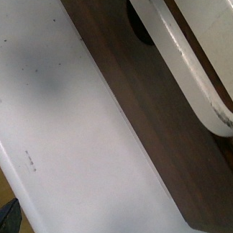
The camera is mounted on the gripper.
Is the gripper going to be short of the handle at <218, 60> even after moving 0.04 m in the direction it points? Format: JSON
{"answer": true}

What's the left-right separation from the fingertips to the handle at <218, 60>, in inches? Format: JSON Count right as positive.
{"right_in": 1.9}

